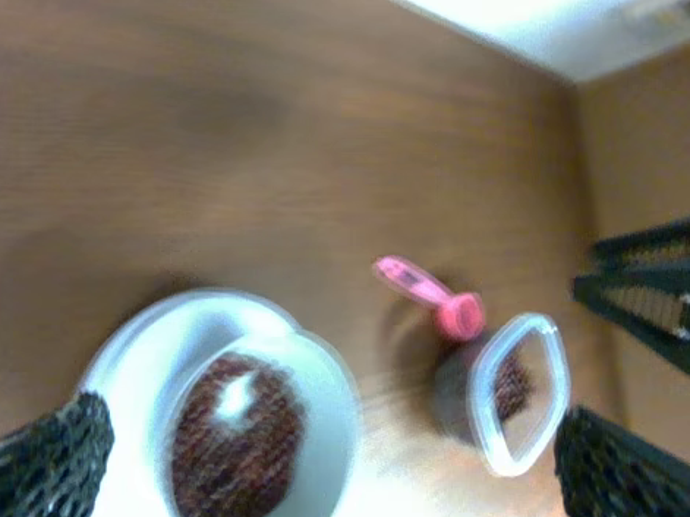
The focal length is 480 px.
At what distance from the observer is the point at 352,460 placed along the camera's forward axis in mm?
274

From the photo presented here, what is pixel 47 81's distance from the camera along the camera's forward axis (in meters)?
0.270

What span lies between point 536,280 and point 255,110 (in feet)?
1.530

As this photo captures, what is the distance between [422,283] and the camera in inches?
18.99

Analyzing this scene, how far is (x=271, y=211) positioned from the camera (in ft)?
1.202

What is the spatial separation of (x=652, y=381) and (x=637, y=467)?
0.883 meters

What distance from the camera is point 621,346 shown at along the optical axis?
834mm

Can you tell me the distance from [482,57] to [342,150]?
332 millimetres

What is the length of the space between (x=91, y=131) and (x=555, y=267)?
2.096 ft

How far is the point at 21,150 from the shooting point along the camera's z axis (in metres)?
0.257

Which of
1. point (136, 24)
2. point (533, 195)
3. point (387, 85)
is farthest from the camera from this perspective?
point (533, 195)

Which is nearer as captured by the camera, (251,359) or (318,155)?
(251,359)

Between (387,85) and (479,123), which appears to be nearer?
(387,85)

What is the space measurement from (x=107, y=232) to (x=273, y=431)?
155 millimetres

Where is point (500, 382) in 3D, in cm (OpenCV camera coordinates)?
(15.7, 12.6, 47.9)

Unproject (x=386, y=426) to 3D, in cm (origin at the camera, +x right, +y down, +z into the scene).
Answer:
(3.6, 14.9, 41.9)

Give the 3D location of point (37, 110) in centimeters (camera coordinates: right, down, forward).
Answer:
(-17.3, -8.3, 26.5)

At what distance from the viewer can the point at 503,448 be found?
42.9 centimetres

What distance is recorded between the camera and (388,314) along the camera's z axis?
0.442 m

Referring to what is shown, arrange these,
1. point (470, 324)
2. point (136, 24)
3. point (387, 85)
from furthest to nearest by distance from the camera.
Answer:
point (470, 324) → point (387, 85) → point (136, 24)

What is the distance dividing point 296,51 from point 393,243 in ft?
0.631

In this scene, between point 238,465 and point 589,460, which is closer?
point 589,460

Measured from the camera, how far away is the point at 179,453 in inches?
9.44
